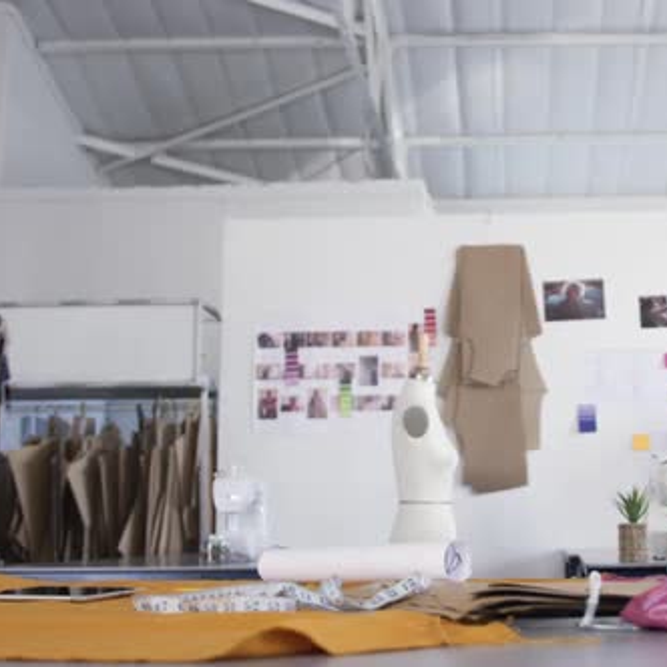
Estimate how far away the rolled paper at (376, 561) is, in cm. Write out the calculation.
Edge pixels: (257, 562), (471, 560)
Real size ~ 28.7 cm
Size in pixels = sqrt((471 - 257)**2 + (562 - 560)**2) = 214 px
Focal length ~ 1160 px
Depth = focal length * real size / size in pixels = 1160 * 28.7 / 214 = 155.6 cm
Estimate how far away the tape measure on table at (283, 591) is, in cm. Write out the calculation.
Edge pixels: (134, 599), (418, 593)
Real size ~ 26.4 cm
Size in pixels = sqrt((418 - 134)**2 + (599 - 593)**2) = 284 px
Depth = focal length * real size / size in pixels = 1160 * 26.4 / 284 = 107.8 cm
